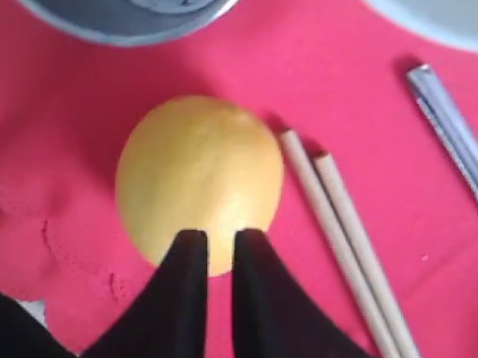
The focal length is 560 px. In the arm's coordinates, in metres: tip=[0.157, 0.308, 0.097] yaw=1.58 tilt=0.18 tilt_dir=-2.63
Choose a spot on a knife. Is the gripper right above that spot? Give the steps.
Knife: pixel (435, 102)
Where the gripper would land: (235, 189)
Error right in the picture ≈ 0.074 m
Error up in the picture ≈ 0.020 m
Picture right, in the arm's axes = (cos(yaw), sin(yaw)) = (cos(1.58), sin(1.58)) = (-0.009, 1.000)
Picture up, in the arm's axes = (-sin(yaw), cos(yaw)) = (-1.000, -0.009)
Move = error right · picture right + error up · picture up = 0.074 · (-0.009, 1.000) + 0.020 · (-1.000, -0.009) = (-0.021, 0.074) m
Target = tip + move = (0.157, 0.308) + (-0.021, 0.074) = (0.136, 0.382) m
Distance to move = √((-0.021)² + 0.074²) = 0.077 m
Lined up (within 0.02 m)? 0.077 ≥ 0.02, so no
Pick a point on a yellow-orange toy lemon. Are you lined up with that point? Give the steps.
Yellow-orange toy lemon: pixel (201, 164)
Where the gripper would land: (235, 189)
Error right in the picture ≈ -0.011 m
Error up in the picture ≈ 0.007 m
Picture right, in the arm's axes = (cos(yaw), sin(yaw)) = (cos(1.58), sin(1.58)) = (-0.009, 1.000)
Picture up, in the arm's axes = (-sin(yaw), cos(yaw)) = (-1.000, -0.009)
Move = error right · picture right + error up · picture up = -0.011 · (-0.009, 1.000) + 0.007 · (-1.000, -0.009) = (-0.007, -0.011) m
Target = tip + move = (0.157, 0.308) + (-0.007, -0.011) = (0.150, 0.297) m
Distance to move = √((-0.007)² + (-0.011)²) = 0.013 m
Lined up (within 0.02 m)? 0.013 < 0.02, so yes
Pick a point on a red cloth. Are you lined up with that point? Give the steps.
Red cloth: pixel (11, 114)
Where the gripper would land: (235, 189)
Error right in the picture ≈ -0.092 m
Error up in the picture ≈ 0.010 m
Picture right, in the arm's axes = (cos(yaw), sin(yaw)) = (cos(1.58), sin(1.58)) = (-0.009, 1.000)
Picture up, in the arm's axes = (-sin(yaw), cos(yaw)) = (-1.000, -0.009)
Move = error right · picture right + error up · picture up = -0.092 · (-0.009, 1.000) + 0.010 · (-1.000, -0.009) = (-0.009, -0.092) m
Target = tip + move = (0.157, 0.308) + (-0.009, -0.092) = (0.148, 0.216) m
Distance to move = √((-0.009)² + (-0.092)²) = 0.092 m
Lined up (within 0.02 m)? 0.092 ≥ 0.02, so no
